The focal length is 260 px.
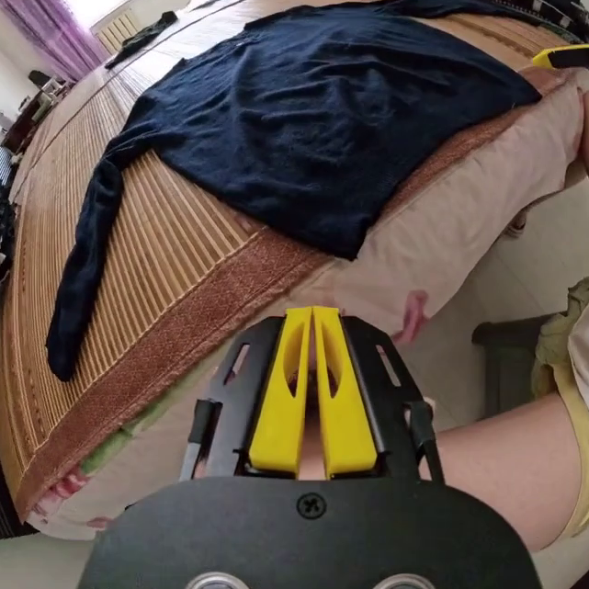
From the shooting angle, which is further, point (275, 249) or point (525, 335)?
point (525, 335)

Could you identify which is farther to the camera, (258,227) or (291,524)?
(258,227)

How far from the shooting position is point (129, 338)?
0.927ft

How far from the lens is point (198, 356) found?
0.818 ft

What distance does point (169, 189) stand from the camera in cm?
34.1

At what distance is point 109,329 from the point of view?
29.7cm

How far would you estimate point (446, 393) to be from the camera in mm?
753

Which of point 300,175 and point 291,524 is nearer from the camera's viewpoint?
point 291,524

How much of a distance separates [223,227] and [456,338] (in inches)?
33.85

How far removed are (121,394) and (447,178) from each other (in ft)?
1.523

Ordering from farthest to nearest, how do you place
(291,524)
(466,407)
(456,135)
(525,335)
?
(466,407) → (525,335) → (456,135) → (291,524)

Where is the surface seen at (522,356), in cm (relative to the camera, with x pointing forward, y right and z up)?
(48.0, 57.1, -14.8)

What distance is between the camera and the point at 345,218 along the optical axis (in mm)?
246

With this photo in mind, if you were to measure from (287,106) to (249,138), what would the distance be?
0.078m

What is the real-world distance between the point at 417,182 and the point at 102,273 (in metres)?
0.443

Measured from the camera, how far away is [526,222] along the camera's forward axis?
0.806m

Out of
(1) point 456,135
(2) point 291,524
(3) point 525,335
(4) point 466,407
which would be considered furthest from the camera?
(4) point 466,407

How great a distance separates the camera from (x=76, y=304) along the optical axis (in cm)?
30.6

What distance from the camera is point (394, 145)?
0.261 m

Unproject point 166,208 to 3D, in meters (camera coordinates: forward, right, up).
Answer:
(0.330, -0.180, 0.123)

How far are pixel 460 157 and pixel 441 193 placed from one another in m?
0.062

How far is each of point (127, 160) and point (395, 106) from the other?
47.0cm

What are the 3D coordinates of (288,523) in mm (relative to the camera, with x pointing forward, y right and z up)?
(41, -2, -48)
